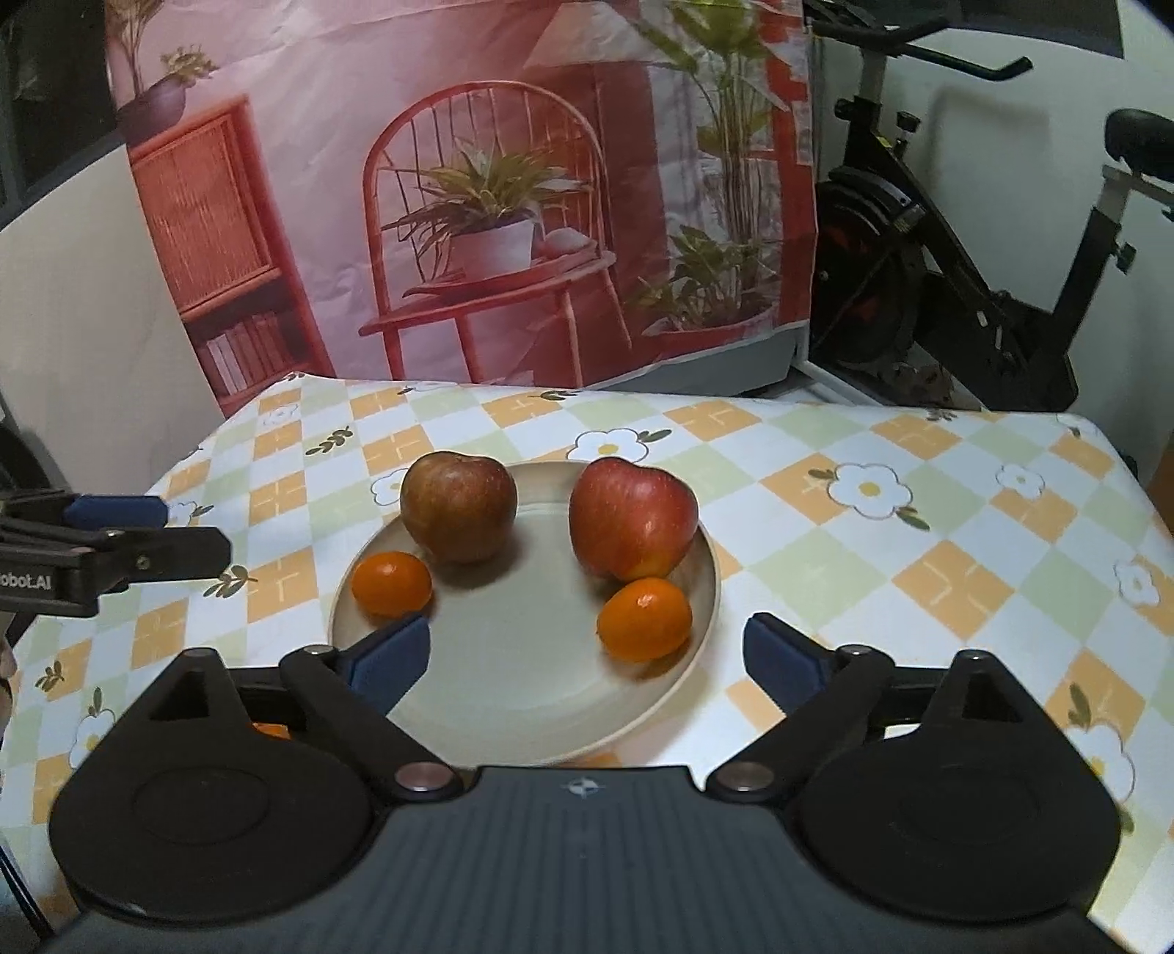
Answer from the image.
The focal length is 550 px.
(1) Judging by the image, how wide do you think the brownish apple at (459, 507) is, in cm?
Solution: The brownish apple at (459, 507): about 6 centimetres.
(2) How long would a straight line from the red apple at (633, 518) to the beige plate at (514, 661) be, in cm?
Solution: Looks like 9 centimetres.
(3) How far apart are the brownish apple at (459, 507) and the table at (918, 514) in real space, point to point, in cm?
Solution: Straight line: 26 centimetres.
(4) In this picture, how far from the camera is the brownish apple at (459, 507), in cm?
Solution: Its depth is about 27 centimetres.
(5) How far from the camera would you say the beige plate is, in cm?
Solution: 25 centimetres.
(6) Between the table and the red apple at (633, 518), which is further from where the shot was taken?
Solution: The table, by depth.
